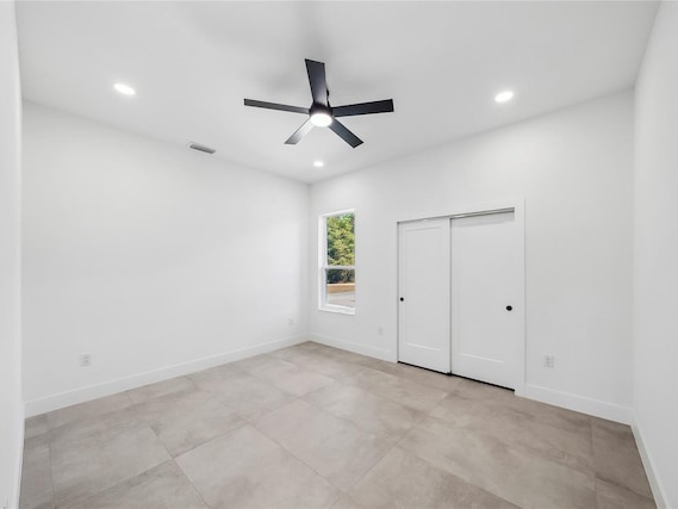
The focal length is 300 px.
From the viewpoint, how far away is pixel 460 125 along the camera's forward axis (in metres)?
3.26

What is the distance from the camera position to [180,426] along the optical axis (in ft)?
8.64

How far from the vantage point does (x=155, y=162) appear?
3683mm

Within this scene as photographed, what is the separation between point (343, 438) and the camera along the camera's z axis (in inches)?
94.8

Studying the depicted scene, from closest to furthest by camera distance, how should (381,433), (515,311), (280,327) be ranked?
(381,433) < (515,311) < (280,327)

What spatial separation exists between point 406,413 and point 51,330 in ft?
11.4

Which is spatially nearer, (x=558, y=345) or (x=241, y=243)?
(x=558, y=345)

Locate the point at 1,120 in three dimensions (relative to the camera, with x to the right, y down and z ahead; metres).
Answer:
(-1.39, -0.55, 1.28)

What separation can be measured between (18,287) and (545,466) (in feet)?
13.1

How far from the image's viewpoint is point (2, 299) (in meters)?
1.37

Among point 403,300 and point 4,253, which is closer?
point 4,253

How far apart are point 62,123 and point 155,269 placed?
1692 millimetres

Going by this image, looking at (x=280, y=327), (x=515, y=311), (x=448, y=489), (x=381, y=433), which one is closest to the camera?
(x=448, y=489)

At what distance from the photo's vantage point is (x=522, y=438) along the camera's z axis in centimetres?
234

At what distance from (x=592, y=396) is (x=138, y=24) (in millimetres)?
4638

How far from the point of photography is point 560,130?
2.89 m

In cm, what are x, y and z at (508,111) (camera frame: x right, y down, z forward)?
(171, -144, 295)

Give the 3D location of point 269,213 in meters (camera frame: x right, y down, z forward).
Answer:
(-1.11, -0.66, 4.87)

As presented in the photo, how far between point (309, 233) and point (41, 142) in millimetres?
3482

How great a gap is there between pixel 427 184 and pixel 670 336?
2.80 metres

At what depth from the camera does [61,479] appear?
2.02 metres

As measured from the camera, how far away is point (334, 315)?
16.4ft

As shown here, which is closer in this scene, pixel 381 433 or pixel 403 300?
pixel 381 433
